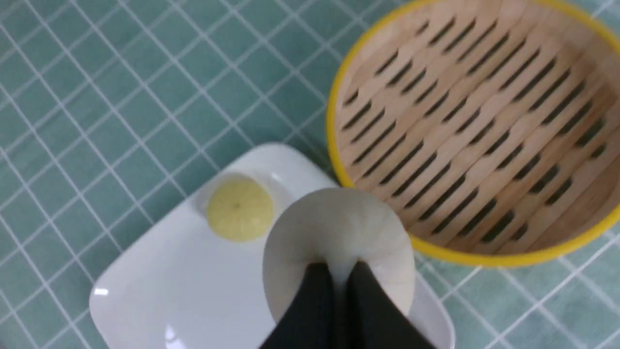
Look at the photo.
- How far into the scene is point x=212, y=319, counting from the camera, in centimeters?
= 37.9
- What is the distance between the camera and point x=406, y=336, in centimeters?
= 8.0
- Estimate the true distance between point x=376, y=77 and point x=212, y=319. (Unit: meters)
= 0.249
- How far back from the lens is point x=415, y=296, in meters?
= 0.337
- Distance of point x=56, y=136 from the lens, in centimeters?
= 45.5
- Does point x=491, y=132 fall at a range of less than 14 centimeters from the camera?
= Nope
